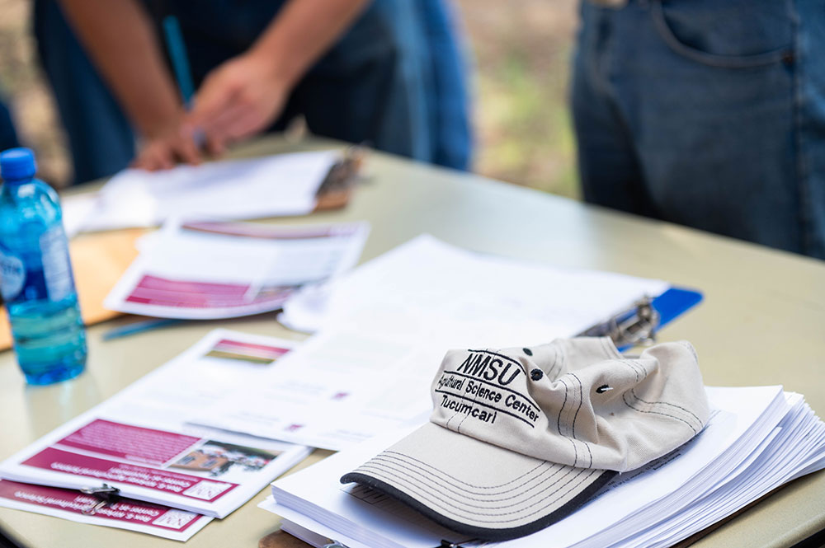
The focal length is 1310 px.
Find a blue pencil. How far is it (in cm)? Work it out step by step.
Pixel: (139, 327)
Edges: (103, 335), (182, 320)
Span in pixels = √((182 - 103)² + (335 - 320)²) = 80 px
True span ≈ 6.8 cm
Distance from the camera = focal length · true span / span in pixels = 1310 · 6.8 / 80 = 111.3 cm
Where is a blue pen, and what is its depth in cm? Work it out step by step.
Pixel: (181, 66)
Edges: (167, 15), (199, 147)
Span in pixels = √((199 - 167)² + (147 - 15)²) = 136 px
True span ≈ 16.3 cm
Distance from the camera = focal length · true span / span in pixels = 1310 · 16.3 / 136 = 157.0 cm
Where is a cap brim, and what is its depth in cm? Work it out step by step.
Pixel: (477, 484)
Edges: (346, 475), (586, 499)
Span in pixels = √((586 - 346)² + (499 - 475)²) = 241 px
True span ≈ 14.3 cm
Distance from the camera = focal length · true span / span in pixels = 1310 · 14.3 / 241 = 77.7 cm
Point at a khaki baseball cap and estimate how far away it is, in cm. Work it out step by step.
Pixel: (539, 431)
Edges: (341, 480), (700, 377)
Span in pixels = √((700 - 341)² + (480 - 377)²) = 373 px
True span ≈ 22.7 cm
Distance from the camera = focal length · true span / span in pixels = 1310 · 22.7 / 373 = 79.7 cm
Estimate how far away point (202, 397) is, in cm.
97.2
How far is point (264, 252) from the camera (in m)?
1.238
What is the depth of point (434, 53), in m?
1.902
